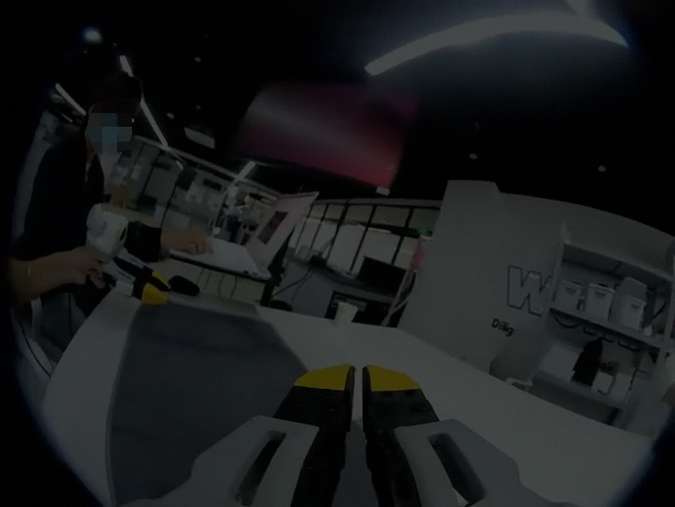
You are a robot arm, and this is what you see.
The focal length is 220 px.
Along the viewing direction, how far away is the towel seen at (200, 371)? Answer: 0.25 m
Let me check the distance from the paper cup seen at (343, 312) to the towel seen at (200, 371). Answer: 0.57 m
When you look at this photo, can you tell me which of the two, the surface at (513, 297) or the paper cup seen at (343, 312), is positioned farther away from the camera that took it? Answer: the surface at (513, 297)
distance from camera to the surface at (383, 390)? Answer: 0.08 m
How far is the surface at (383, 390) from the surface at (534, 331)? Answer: 1.88 m
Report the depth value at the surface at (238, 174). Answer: 4.69 m
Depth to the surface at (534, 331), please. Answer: 1.24 m
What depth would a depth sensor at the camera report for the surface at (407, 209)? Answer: 4.06 m
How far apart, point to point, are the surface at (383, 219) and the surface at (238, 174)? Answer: 3.66 m
